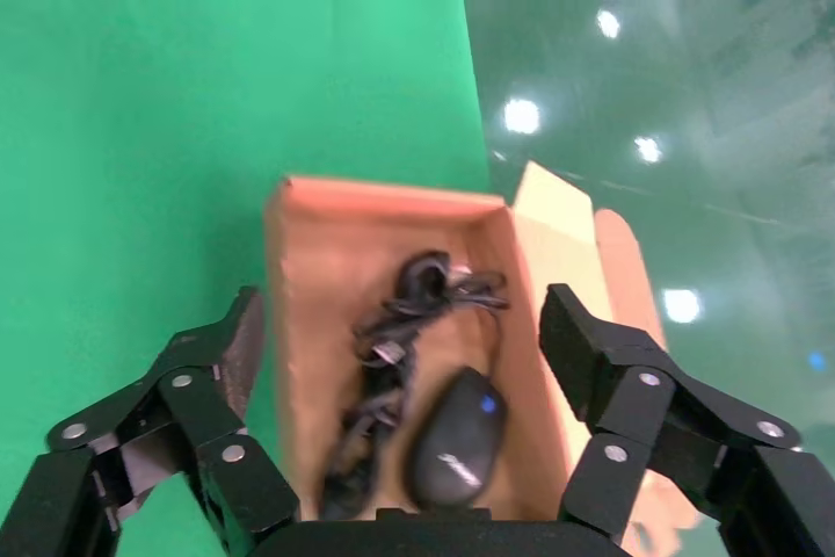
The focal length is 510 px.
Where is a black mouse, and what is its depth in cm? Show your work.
Position in the image: (457, 442)
Edges: (422, 424), (495, 463)
Size in pixels = sqrt((495 - 422)^2 + (463 - 424)^2) = 83 px
Actual size ≈ 5.6 cm
Depth = focal length * actual size / size in pixels = 510 * 5.6 / 83 = 34.4 cm
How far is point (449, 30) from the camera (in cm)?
48.3
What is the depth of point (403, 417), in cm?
31.7
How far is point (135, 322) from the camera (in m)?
0.282
